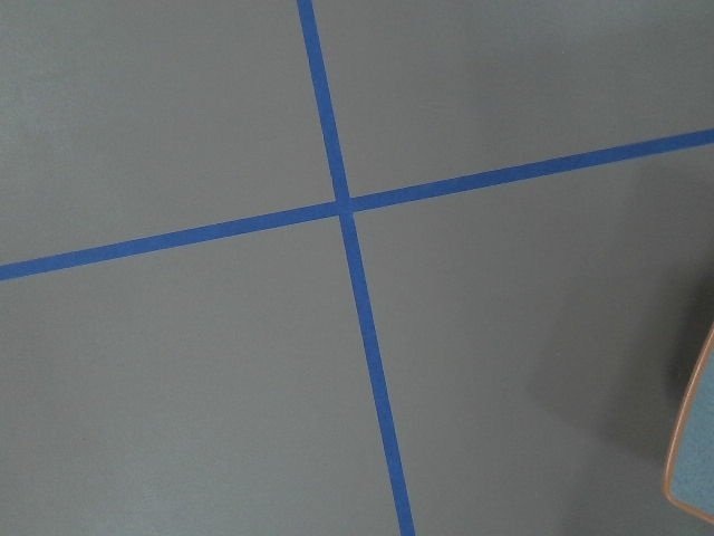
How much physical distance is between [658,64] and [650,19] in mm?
31

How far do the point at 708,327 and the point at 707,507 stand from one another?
125 millimetres

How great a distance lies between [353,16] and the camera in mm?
353

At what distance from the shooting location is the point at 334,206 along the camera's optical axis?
35.7 centimetres

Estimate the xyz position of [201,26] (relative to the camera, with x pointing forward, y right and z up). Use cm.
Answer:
(35.1, -10.5, 16.5)

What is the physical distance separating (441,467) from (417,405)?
0.047 meters

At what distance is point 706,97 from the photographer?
35.9 cm

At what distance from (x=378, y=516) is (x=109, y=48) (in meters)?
0.372

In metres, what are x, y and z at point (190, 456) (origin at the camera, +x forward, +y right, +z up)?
(0.360, -0.116, -0.129)

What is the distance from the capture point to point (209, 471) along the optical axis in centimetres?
36.1

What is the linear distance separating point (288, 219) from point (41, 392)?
0.208 m

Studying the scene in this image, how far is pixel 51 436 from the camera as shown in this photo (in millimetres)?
358

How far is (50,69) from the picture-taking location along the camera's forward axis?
0.349 meters

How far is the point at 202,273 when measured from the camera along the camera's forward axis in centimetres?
35.6

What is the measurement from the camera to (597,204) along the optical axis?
14.19 inches

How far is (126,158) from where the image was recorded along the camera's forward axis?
0.352 m

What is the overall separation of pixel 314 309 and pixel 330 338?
2.3cm

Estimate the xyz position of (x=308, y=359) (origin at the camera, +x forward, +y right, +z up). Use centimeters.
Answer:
(36.0, -3.4, -6.2)
